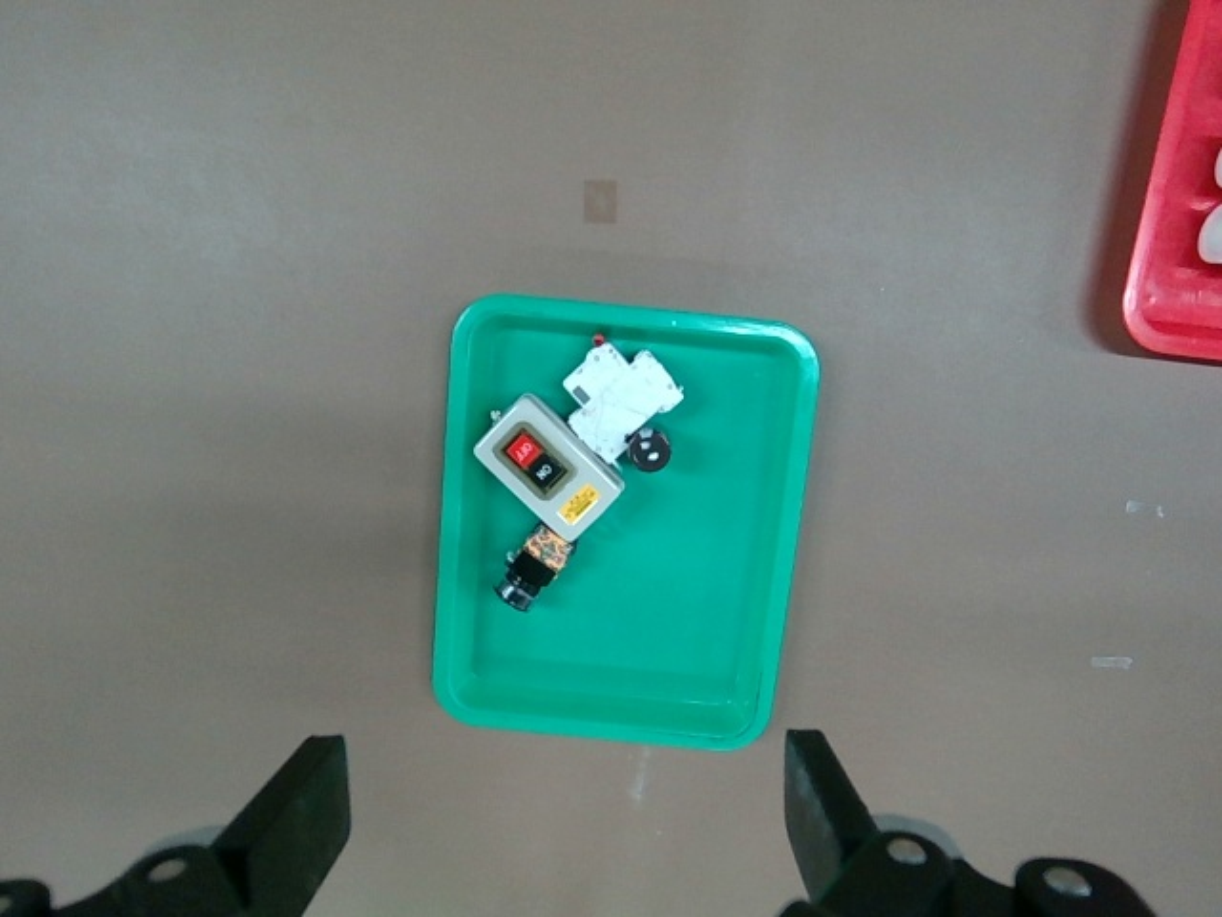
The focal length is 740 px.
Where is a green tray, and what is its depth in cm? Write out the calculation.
Location: (463, 650)
Edge pixels: (597, 739), (640, 307)
Size in pixels = sqrt((640 - 597)^2 + (739 - 307)^2) = 434 px
Physical size ≈ 33.4 cm
Distance = focal length * physical size / size in pixels = 740 * 33.4 / 434 = 56.9 cm
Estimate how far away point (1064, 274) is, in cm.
53.5
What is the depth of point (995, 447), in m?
0.56
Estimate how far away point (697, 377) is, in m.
0.55
